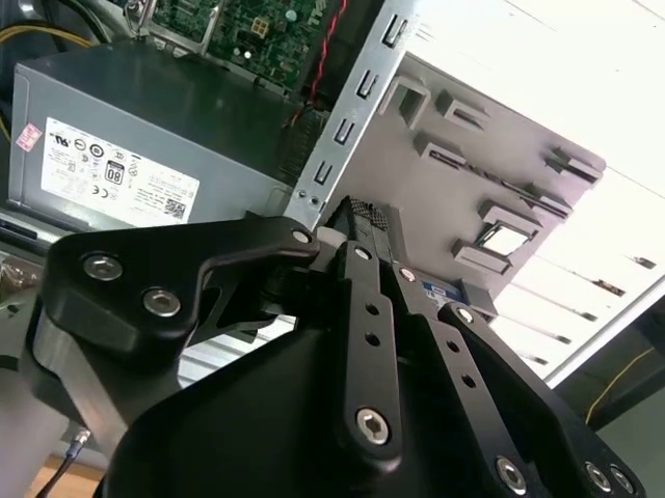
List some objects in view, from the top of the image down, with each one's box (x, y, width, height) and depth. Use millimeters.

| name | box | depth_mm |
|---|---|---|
| green circuit board | [153, 0, 175, 90] | 301 |
| grey metal power supply | [8, 42, 316, 188] | 201 |

